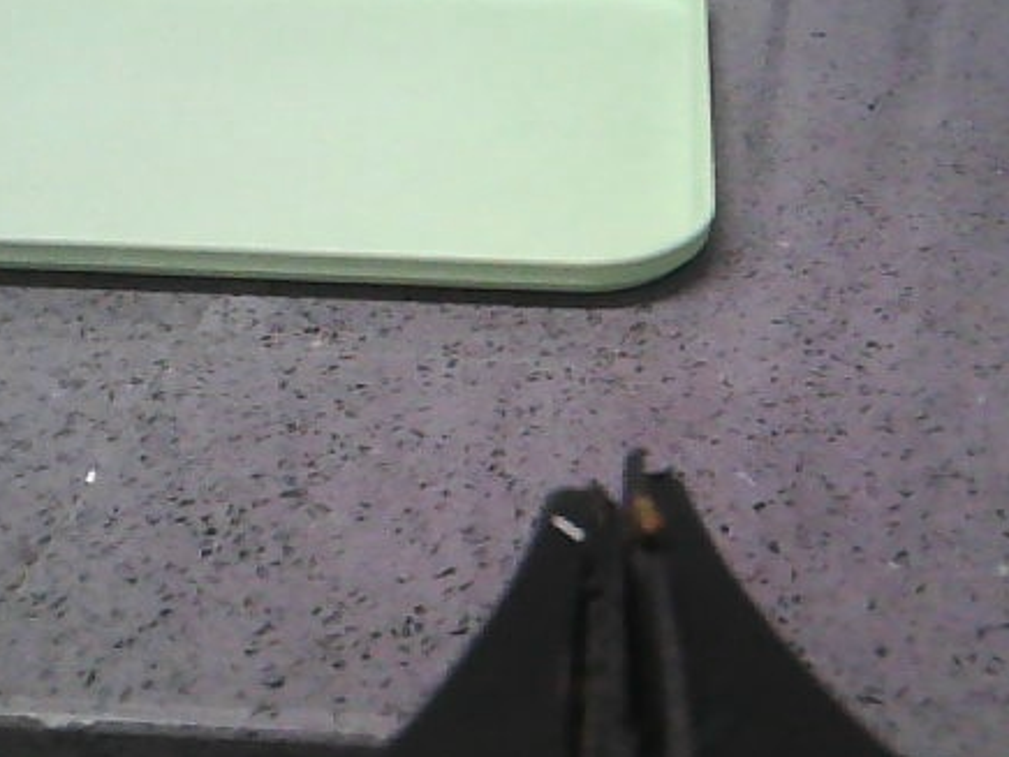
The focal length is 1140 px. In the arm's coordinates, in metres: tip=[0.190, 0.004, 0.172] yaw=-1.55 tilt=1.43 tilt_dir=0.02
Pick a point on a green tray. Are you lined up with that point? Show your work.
Green tray: pixel (91, 112)
Spot straight below the gripper: below the picture
Error right in the picture ≈ -0.175 m
Error up in the picture ≈ 0.275 m
Picture right, in the arm's axes = (cos(yaw), sin(yaw)) = (cos(-1.55), sin(-1.55)) = (0.021, -1.000)
Picture up, in the arm's axes = (-sin(yaw), cos(yaw)) = (1.000, 0.021)
Move = error right × picture right + error up × picture up = -0.175 × (0.021, -1.000) + 0.275 × (1.000, 0.021) = (0.271, 0.181) m
Goal = tip + move = (0.190, 0.004) + (0.271, 0.181) = (0.461, 0.185) m
Length of the move = √(0.271² + 0.181²) = 0.326 m
Lined up (within 0.02 m)? 0.326 ≥ 0.02, so no
